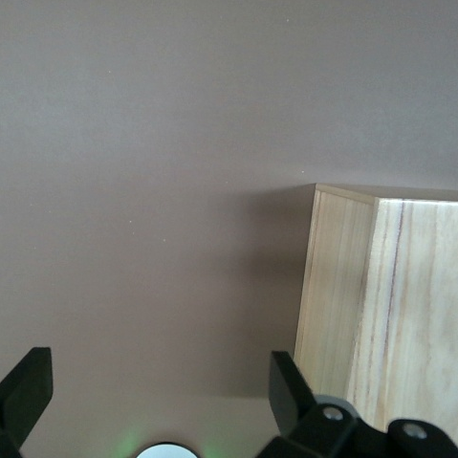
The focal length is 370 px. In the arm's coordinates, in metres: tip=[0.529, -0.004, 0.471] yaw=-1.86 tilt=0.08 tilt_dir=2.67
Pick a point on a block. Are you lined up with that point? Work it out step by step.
Block: pixel (393, 334)
Spot straight below the gripper: (182, 223)
Gap right in the picture ≈ 0.259 m
Gap up in the picture ≈ -0.111 m
Picture right, in the arm's axes = (cos(yaw), sin(yaw)) = (cos(-1.86), sin(-1.86)) = (-0.285, -0.958)
Picture up, in the arm's axes = (-sin(yaw), cos(yaw)) = (0.958, -0.285)
Move = gap right × picture right + gap up × picture up = 0.259 × (-0.285, -0.958) + (-0.111) × (0.958, -0.285) = (-0.180, -0.216) m
New position = tip + move = (0.529, -0.004) + (-0.180, -0.216) = (0.349, -0.220) m
Distance to move = √((-0.180)² + (-0.216)²) = 0.281 m
Lined up (within 0.02 m)? 0.281 ≥ 0.02, so no
